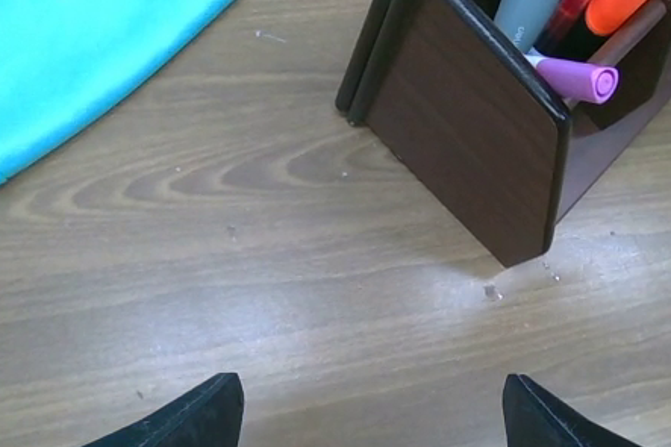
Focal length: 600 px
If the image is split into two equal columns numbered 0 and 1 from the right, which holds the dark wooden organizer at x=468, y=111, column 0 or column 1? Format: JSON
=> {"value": "column 0"}
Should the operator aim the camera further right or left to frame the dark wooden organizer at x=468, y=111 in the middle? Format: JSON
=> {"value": "right"}
